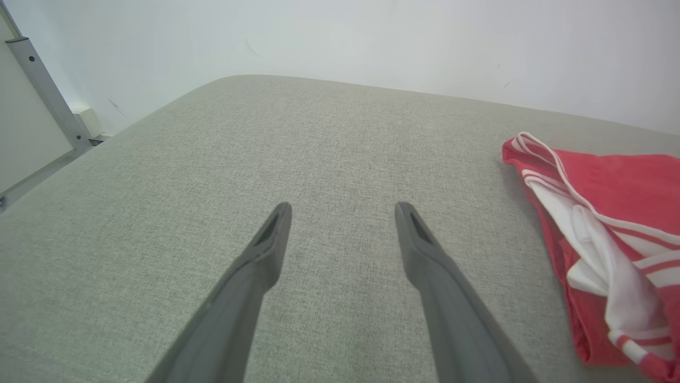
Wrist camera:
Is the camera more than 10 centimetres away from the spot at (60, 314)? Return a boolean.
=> True
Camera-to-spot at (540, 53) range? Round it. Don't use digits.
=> Fifty-two centimetres
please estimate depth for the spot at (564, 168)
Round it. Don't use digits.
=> Twenty-one centimetres
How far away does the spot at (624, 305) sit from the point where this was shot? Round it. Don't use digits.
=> Fourteen centimetres
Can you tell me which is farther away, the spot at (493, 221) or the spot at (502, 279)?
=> The spot at (493, 221)
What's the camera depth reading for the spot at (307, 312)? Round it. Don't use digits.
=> Sixteen centimetres
